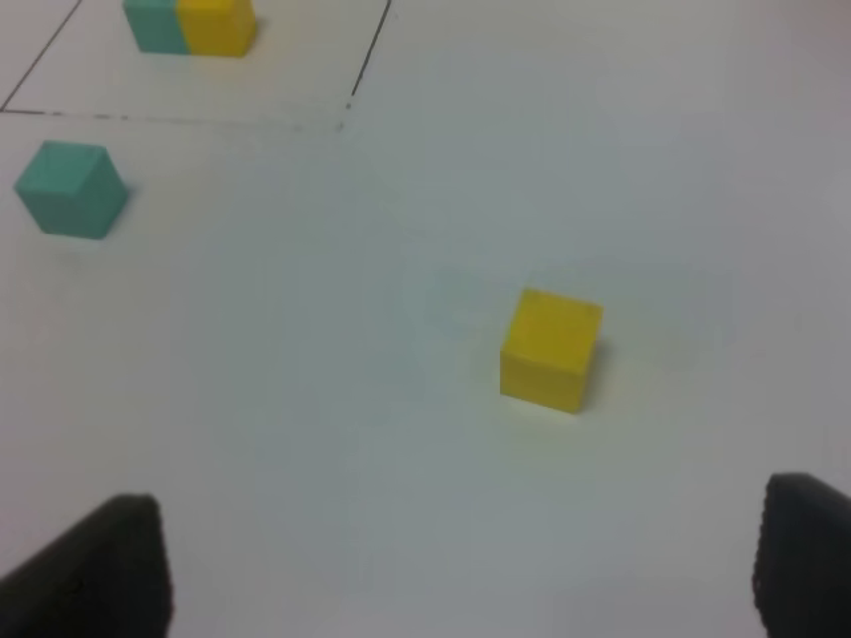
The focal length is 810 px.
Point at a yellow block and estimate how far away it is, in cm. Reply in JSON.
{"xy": [220, 27], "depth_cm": 56.1}
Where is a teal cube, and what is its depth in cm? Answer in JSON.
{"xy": [72, 192], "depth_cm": 45.4}
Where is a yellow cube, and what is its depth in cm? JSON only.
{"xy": [548, 348], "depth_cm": 37.2}
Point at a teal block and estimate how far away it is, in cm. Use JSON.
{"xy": [152, 32], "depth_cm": 57.5}
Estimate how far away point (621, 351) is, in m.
0.409
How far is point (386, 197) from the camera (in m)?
0.487
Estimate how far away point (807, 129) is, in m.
0.506
